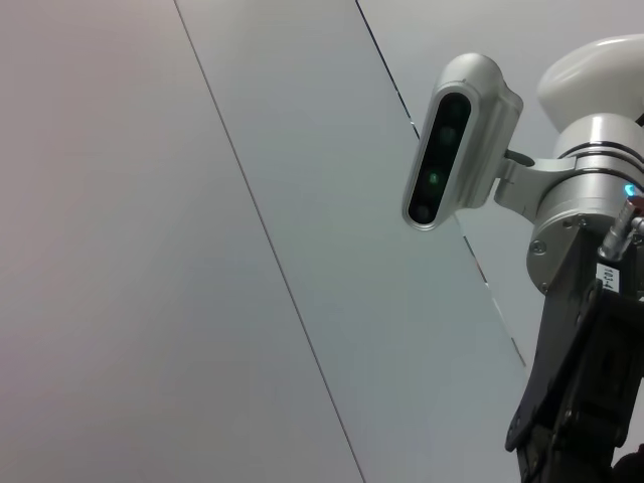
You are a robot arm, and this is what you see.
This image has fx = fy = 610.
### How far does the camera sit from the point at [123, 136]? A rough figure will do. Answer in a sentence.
From where the picture was taken, the point at [123, 136] is about 22 in away.

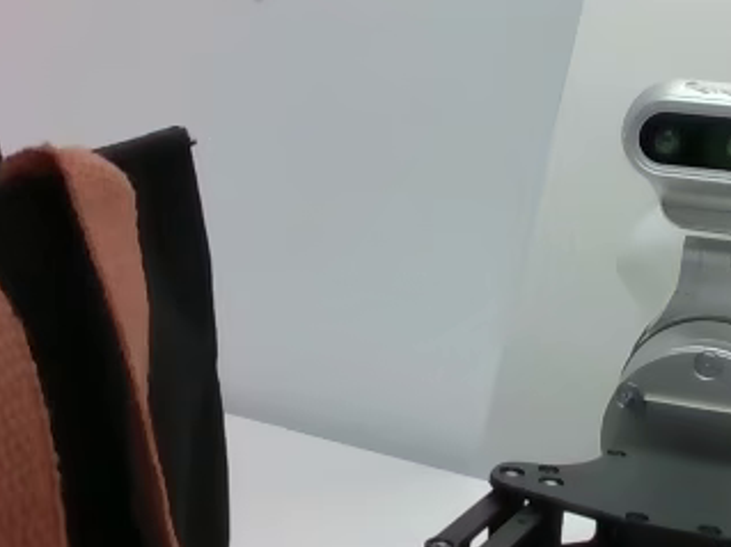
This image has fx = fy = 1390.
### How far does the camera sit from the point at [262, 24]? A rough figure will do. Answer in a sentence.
From where the picture was taken, the point at [262, 24] is about 33 in away.

